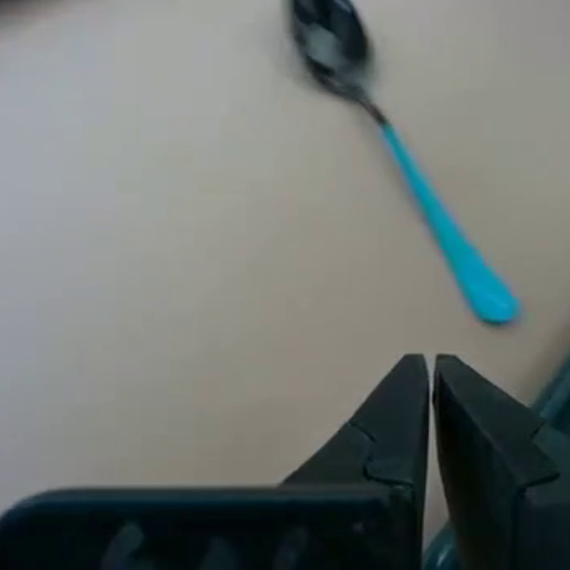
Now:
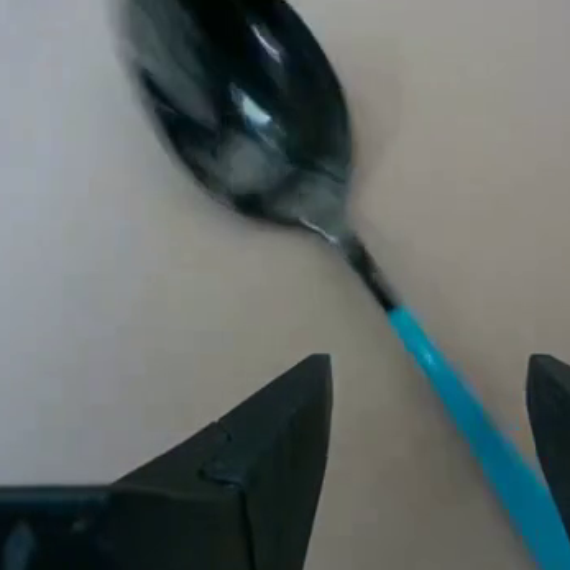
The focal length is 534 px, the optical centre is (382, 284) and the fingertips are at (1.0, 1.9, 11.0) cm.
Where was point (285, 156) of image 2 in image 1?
[342, 53]
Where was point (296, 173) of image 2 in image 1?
[352, 64]
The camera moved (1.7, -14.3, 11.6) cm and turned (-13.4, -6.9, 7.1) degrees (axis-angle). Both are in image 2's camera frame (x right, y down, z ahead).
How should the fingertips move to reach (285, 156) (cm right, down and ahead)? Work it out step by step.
In image 1: (342, 53)
Lens distortion: small
With the camera's turn undone = (342, 53) rotated by (13.4, 6.9, -7.1) degrees = (365, -109)
Parallax in y = -109 − 156 = -265 px
Pixels from centre = -109 − 284 = -393 px
Depth = (focal length × move down − pixels from centre × move ahead) / parallax = (534 × (-14.3) − (-393) × 11.6) / (-265) = (-7636.2 − (-4558.8)) / (-265) = -3077.4 / (-265) = 11.6 cm
Right of the camera = (x − centre x) × depth / focal length = (285 − 382) × 11.6 / 534 = -2.1 cm
Down from the camera = (y − centre y) × depth / focal length = (156 − 284) × 11.6 / 534 = -2.8 cm
From the fingertips = (right, down, depth) − fingertips = (-2.1, -2.8, 11.6) − (1.0, 1.9, 11.0) = (-3.1, -4.7, 0.6) cm
Between the fingers? no
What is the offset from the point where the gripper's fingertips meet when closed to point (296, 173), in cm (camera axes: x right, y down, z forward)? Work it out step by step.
In image 1: (352, 64)
Lens distortion: small
With the camera's turn undone = (352, 64) rotated by (13.4, 6.9, -7.1) degrees = (378, -98)
Parallax in y = -98 − 173 = -271 px
Pixels from centre = -98 − 284 = -382 px
Depth = (focal length × move down − pixels from centre × move ahead) / parallax = (534 × (-14.3) − (-382) × 11.6) / (-271) = (-7636.2 − (-4431.2)) / (-271) = -3205 / (-271) = 11.8 cm
Right of the camera = (x − centre x) × depth / focal length = (296 − 382) × 11.8 / 534 = -1.9 cm
Down from the camera = (y − centre y) × depth / focal length = (173 − 284) × 11.8 / 534 = -2.5 cm
From the fingertips = (right, down, depth) − fingertips = (-1.9, -2.5, 11.8) − (1.0, 1.9, 11.0) = (-2.9, -4.4, 0.8) cm
Between the fingers? no
